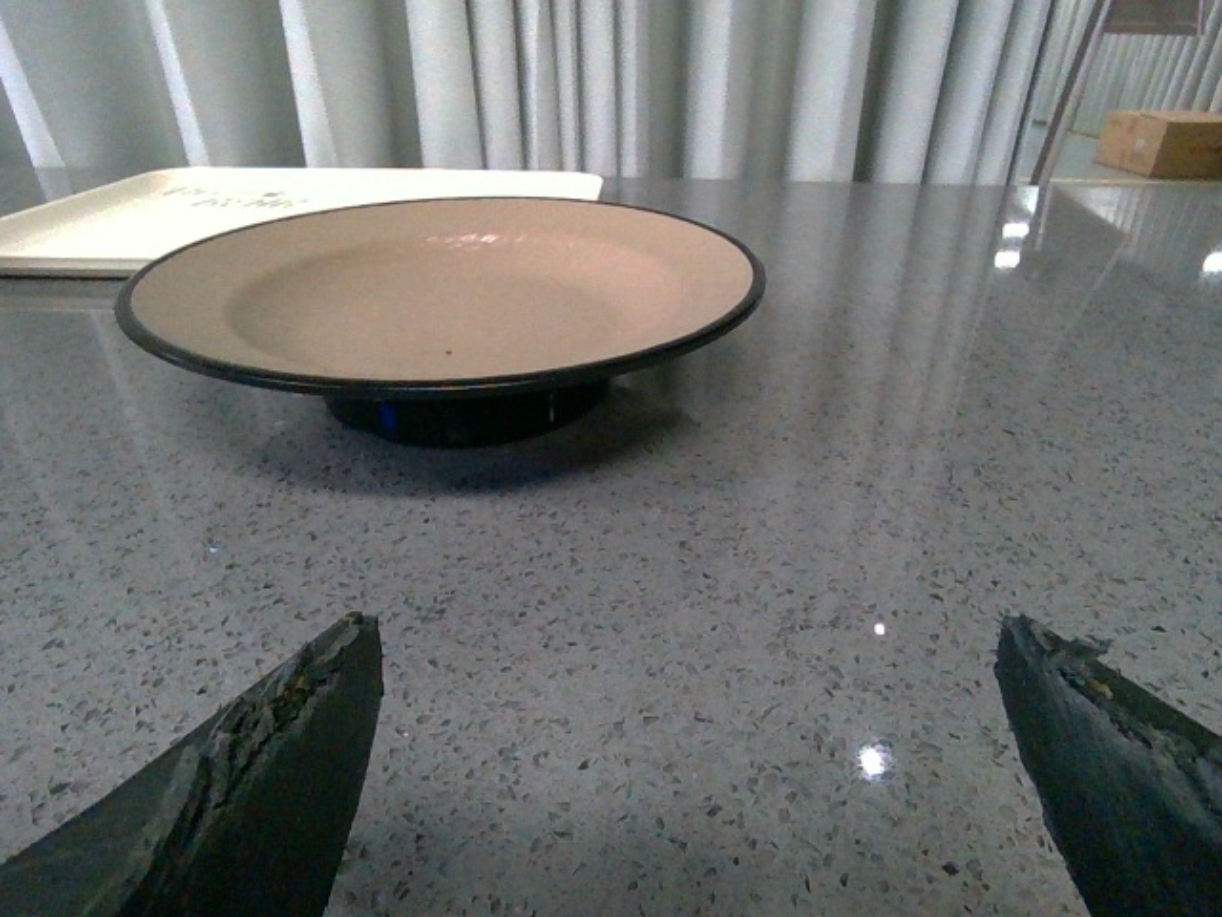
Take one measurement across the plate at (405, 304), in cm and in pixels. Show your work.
Real size ≈ 19.3 cm
Opposite edges: (146, 349), (763, 283)
Size in pixels = √((763 − 146)² + (349 − 283)²) = 621 px
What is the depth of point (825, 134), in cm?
66.8
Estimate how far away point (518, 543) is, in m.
0.21
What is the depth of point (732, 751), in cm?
15.1
